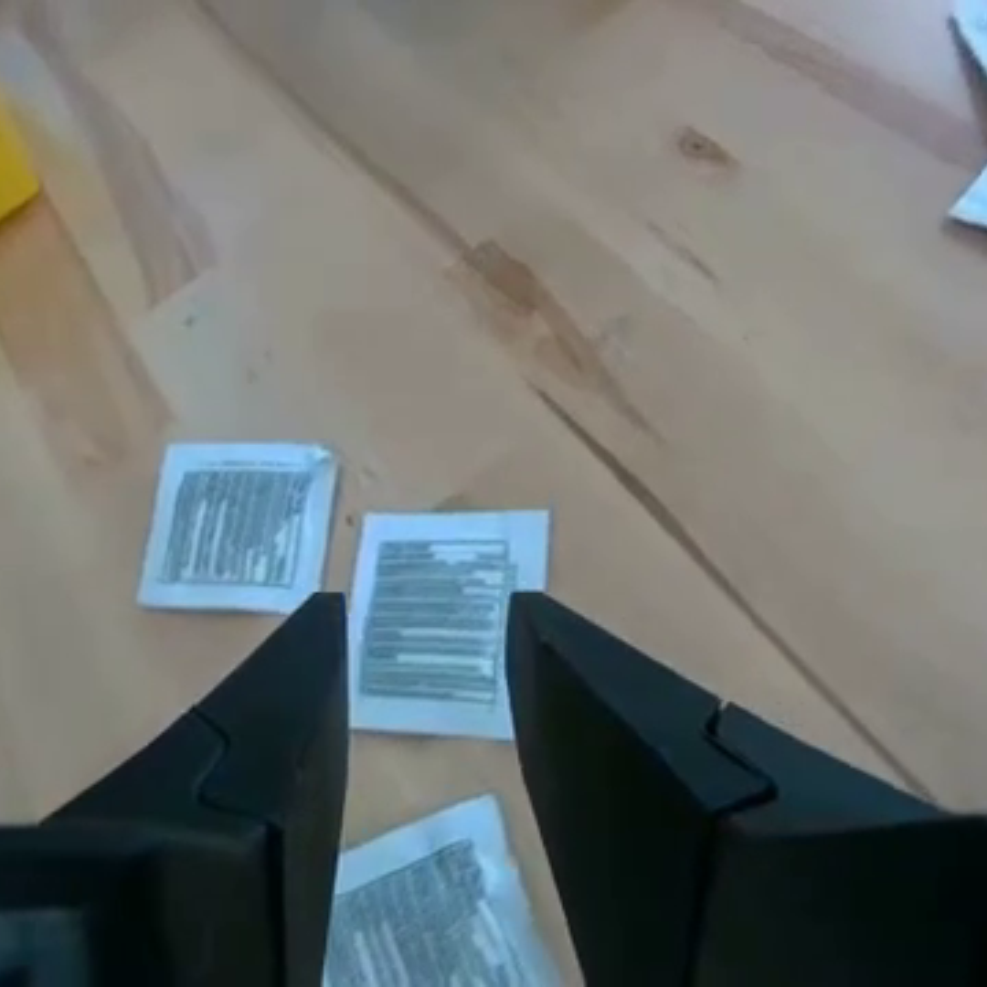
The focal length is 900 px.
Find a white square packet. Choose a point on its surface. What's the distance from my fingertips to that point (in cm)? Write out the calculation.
Where the fingertips would meet: at (449, 644), depth ≈ 10.9 cm
White square packet: at (440, 623), depth ≈ 21.9 cm
Forward = object depth − fingertip depth = 21.9 − 10.9 = 11.0 cm
Right of the fingertips ≈ 0.8 cm
Down from the fingertips ≈ 1.4 cm
Total distance = √(forward² + right² + down²) = √(11.0² + 0.8² + 1.4²) = 11.1 cm
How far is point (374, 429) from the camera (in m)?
0.252
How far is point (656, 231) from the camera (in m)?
0.248
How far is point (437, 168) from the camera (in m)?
0.288
